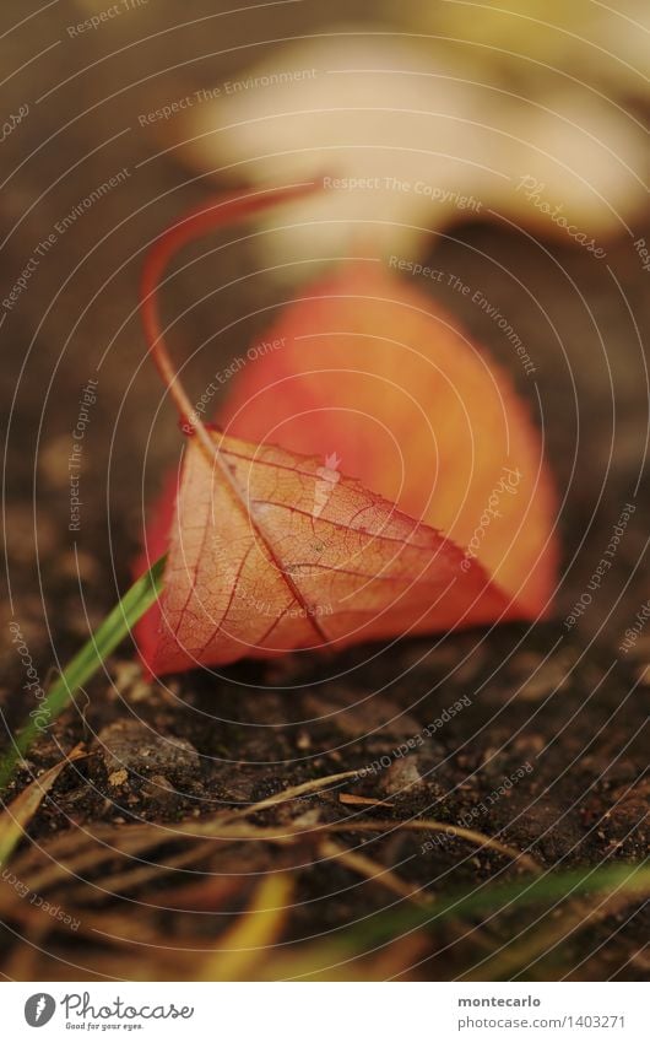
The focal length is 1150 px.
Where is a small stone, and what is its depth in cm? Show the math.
Location: (146, 751)
Edge pixels: (97, 739), (199, 765)
Apparent size = √((199 − 97)² + (765 − 739)²) = 105 px
Physical size ≈ 1.0 cm
Distance = focal length × physical size ÷ apparent size = 1150 × 1.0 ÷ 105 = 11.0 cm
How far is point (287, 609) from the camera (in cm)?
11.4
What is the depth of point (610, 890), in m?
0.110
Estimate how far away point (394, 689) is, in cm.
11.9
